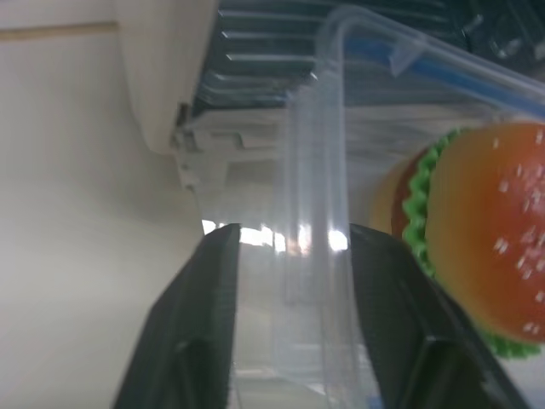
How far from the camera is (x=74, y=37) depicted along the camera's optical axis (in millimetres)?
186

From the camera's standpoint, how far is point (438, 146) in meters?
0.144

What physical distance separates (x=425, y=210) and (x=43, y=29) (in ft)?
0.717

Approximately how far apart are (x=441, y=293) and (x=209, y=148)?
0.455 feet

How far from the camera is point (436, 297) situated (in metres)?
0.066

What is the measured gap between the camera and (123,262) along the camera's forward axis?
0.525 feet

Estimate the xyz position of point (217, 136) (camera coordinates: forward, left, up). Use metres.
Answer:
(0.178, 0.029, 0.037)

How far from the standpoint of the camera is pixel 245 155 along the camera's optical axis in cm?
18.0

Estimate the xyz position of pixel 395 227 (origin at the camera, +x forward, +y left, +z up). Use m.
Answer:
(0.145, -0.053, -0.010)

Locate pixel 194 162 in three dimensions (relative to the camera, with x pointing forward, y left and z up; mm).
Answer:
(177, 41, 23)

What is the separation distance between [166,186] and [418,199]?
0.121 m

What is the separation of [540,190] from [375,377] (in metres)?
0.088

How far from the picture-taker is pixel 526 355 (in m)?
0.134

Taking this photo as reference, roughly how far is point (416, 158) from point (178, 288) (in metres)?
0.118

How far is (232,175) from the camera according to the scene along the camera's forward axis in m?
0.180

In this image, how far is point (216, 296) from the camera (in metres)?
0.069

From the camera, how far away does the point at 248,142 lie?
0.180 meters
